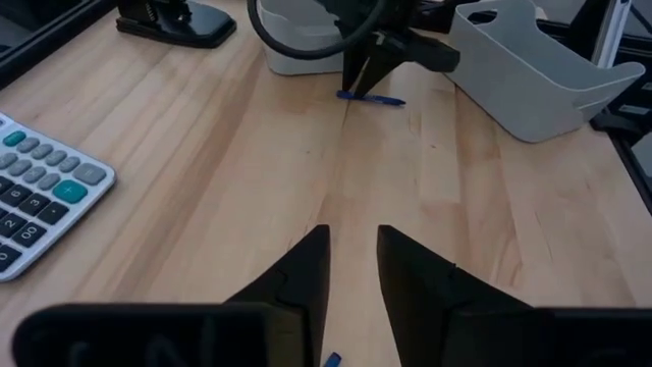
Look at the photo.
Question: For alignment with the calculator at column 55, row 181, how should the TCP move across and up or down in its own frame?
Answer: left 24.7 cm, down 3.8 cm

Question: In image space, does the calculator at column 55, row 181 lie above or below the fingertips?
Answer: above

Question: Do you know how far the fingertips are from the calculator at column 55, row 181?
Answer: approximately 30.2 cm

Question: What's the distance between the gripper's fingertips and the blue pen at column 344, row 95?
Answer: approximately 33.6 cm

